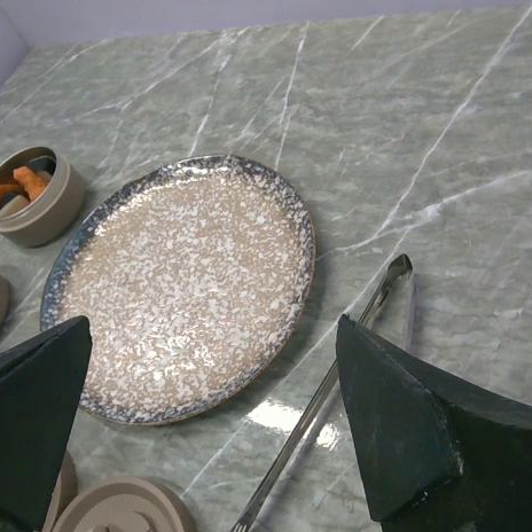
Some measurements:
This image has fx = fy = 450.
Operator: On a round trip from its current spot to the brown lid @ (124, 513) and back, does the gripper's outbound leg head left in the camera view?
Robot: yes
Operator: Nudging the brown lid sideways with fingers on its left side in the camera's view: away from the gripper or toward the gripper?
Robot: toward the gripper
